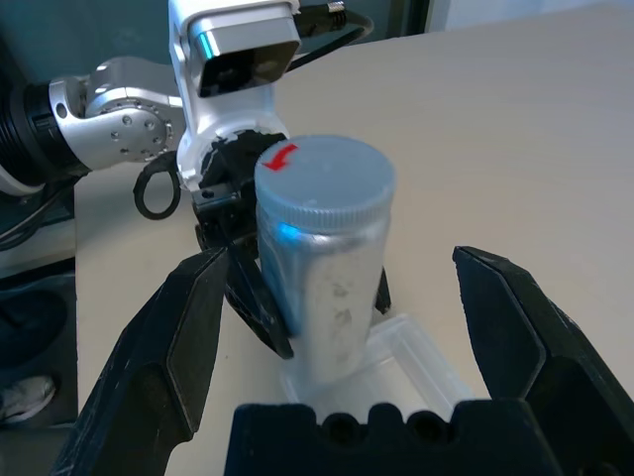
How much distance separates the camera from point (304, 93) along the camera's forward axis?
2.042 ft

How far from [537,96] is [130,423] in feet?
2.313

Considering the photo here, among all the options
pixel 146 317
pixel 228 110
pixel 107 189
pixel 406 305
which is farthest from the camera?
pixel 107 189

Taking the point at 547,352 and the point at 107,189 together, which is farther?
the point at 107,189

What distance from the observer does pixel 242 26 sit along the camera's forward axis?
162mm

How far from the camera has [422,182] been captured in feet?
1.489

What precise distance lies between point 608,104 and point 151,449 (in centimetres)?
73.7

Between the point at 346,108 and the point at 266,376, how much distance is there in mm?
424

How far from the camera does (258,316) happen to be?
0.578 ft

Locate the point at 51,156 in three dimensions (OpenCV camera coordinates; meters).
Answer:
(-0.176, -0.054, 0.261)

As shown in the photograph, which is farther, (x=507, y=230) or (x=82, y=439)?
(x=507, y=230)

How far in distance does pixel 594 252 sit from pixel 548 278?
2.61 inches

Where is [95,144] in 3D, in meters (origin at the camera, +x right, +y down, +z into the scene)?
(-0.146, -0.062, 0.263)

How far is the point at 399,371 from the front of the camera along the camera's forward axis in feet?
0.971

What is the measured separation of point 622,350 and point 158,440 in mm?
359

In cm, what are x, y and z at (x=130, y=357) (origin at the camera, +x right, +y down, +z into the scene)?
(-3.5, 2.4, 7.5)

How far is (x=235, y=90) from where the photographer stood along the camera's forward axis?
0.193m

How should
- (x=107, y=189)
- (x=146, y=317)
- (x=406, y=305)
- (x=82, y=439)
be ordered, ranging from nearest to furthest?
1. (x=82, y=439)
2. (x=146, y=317)
3. (x=406, y=305)
4. (x=107, y=189)

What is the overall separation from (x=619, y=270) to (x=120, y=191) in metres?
0.530

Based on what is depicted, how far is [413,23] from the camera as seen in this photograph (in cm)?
161.4

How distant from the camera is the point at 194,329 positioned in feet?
0.298

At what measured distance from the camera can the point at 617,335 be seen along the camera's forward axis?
31.2 cm

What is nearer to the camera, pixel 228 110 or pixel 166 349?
pixel 166 349
